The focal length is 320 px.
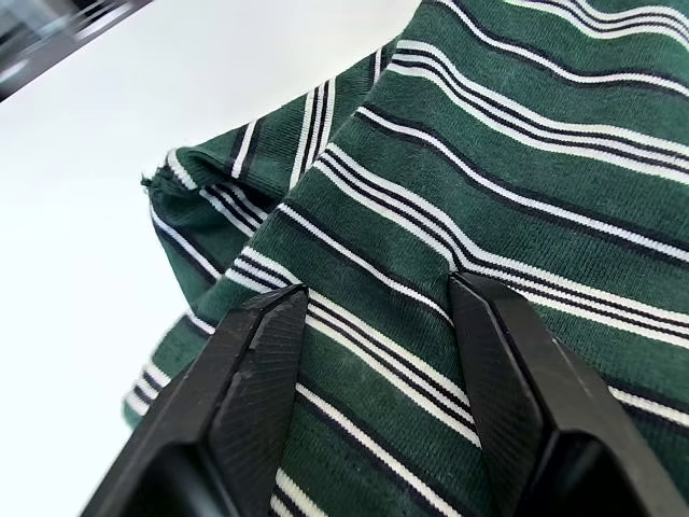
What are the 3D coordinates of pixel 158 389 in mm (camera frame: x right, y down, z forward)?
(-56, 33, 94)

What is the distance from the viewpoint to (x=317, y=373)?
0.090m

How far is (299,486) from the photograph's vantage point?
0.258 ft

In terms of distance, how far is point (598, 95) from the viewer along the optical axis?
0.345ft

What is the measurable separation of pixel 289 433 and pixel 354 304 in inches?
1.51

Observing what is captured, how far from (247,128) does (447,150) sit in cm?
7.3

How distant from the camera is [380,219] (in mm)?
101

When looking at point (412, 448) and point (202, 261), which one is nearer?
point (412, 448)

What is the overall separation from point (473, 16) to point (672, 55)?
6.7cm

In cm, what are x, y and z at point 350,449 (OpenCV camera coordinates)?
(-0.1, 4.4, 8.1)

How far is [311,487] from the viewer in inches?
3.08

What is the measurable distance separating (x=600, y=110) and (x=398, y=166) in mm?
66

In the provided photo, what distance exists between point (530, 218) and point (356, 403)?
72mm

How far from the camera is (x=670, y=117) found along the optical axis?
95 millimetres

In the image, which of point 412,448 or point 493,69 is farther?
point 493,69

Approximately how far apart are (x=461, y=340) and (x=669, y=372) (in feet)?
0.152

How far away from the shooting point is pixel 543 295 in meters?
0.088

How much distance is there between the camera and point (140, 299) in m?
0.123

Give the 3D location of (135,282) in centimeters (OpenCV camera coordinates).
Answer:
(-8.5, 0.3, 12.7)

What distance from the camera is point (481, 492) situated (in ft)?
0.240
